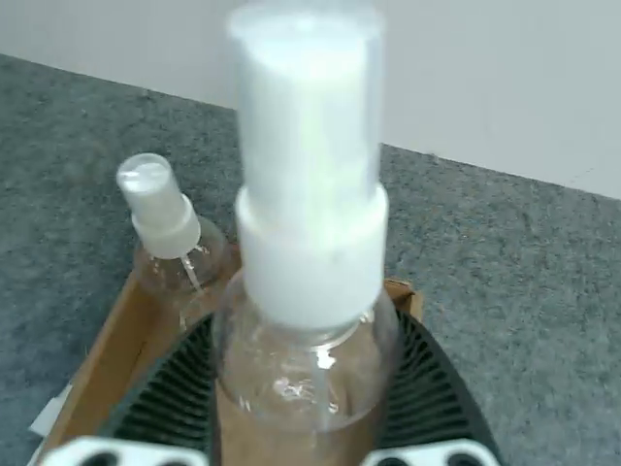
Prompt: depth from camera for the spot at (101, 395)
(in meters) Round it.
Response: ~0.22 meters.

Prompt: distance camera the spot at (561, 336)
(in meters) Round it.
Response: ~0.27 meters.

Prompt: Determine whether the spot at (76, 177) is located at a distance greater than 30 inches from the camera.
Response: No.

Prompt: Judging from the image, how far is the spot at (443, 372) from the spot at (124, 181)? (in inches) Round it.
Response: ~5 inches.

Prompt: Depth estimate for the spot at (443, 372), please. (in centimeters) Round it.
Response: ~9 centimeters.

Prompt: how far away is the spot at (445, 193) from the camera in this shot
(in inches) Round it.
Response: ~13 inches.

